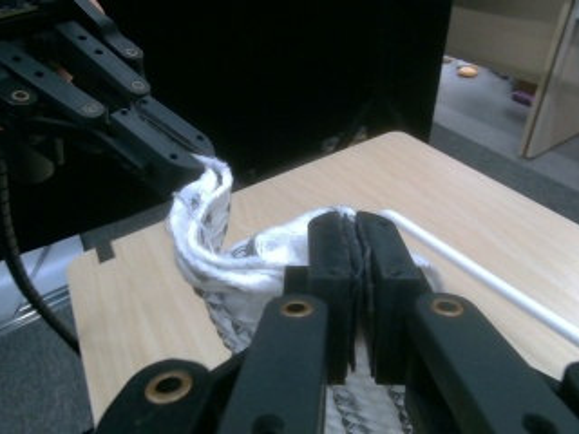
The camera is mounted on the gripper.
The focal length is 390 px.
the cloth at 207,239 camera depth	135 mm.
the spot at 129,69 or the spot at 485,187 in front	The spot at 129,69.
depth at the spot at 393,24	1412 mm.
